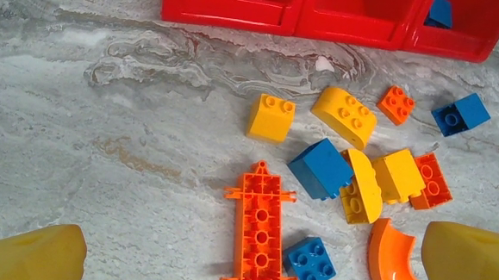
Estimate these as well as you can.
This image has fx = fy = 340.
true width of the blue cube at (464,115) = 3.1 cm
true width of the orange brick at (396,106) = 3.1 cm
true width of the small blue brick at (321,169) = 4.3 cm
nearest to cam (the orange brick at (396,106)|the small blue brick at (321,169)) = the small blue brick
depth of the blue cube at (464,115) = 34.6 cm
